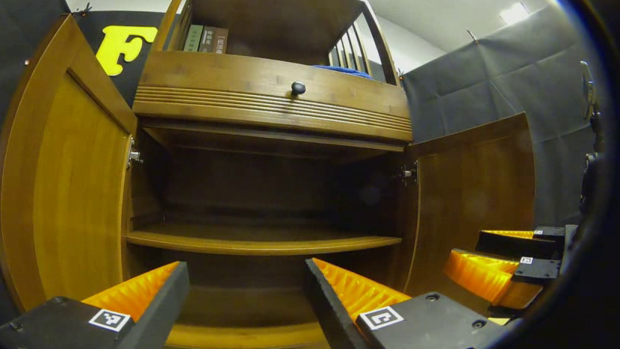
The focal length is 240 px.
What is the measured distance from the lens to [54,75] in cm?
7.9

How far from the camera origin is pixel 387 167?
1.865 ft

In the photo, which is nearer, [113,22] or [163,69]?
[163,69]

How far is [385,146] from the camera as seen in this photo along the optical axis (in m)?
0.490

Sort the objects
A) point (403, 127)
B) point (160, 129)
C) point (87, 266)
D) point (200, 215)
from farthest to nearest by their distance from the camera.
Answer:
1. point (200, 215)
2. point (403, 127)
3. point (160, 129)
4. point (87, 266)

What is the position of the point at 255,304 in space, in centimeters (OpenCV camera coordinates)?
(-13.9, 47.7, 64.9)

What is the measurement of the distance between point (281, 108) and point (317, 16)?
0.566m

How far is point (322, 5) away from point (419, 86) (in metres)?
0.887

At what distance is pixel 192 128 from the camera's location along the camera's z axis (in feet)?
1.160

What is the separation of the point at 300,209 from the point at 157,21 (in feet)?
3.719

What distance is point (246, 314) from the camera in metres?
0.574

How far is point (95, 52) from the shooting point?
21.73 inches

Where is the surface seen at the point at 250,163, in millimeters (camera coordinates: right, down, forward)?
(-182, -38, 716)

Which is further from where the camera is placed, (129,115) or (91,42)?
(91,42)

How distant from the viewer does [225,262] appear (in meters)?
0.695

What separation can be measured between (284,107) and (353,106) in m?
0.146

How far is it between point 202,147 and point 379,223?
536mm

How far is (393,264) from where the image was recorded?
19.57 inches

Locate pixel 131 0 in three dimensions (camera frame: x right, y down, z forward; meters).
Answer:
(-0.938, -1.146, 0.719)

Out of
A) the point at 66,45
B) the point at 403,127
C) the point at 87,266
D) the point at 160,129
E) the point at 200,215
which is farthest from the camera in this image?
the point at 200,215

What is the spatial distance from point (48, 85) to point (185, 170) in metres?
0.608

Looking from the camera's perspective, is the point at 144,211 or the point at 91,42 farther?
the point at 91,42

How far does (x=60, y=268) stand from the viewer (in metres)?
0.105
